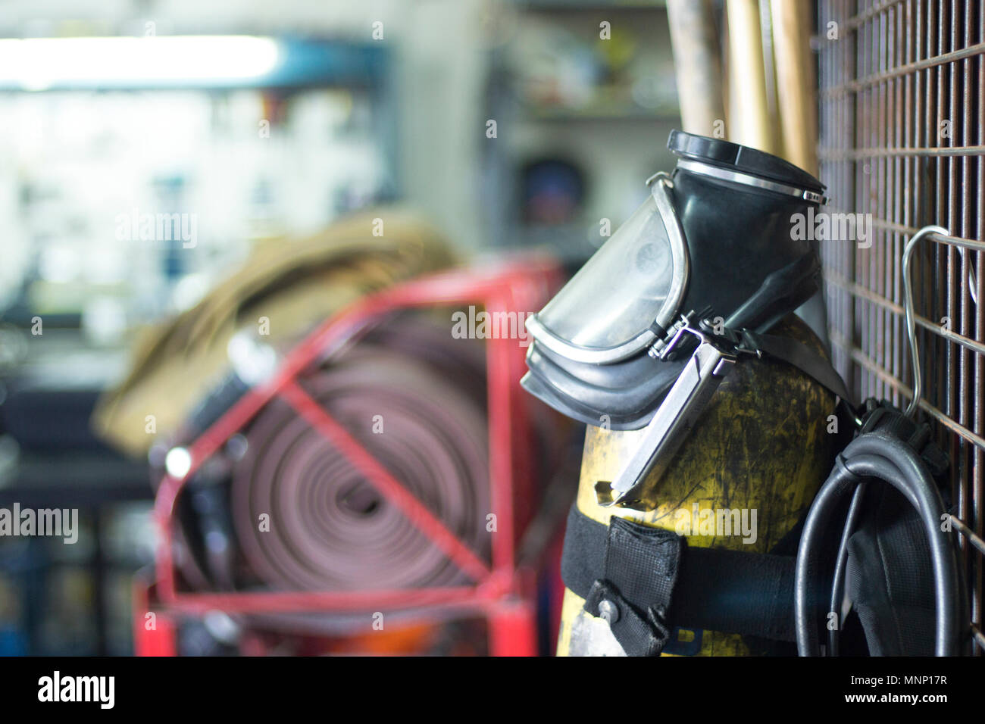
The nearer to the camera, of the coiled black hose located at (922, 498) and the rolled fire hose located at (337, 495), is the coiled black hose.
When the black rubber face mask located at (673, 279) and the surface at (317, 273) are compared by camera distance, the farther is the surface at (317, 273).
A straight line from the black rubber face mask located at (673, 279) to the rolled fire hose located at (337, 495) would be 850 mm long.
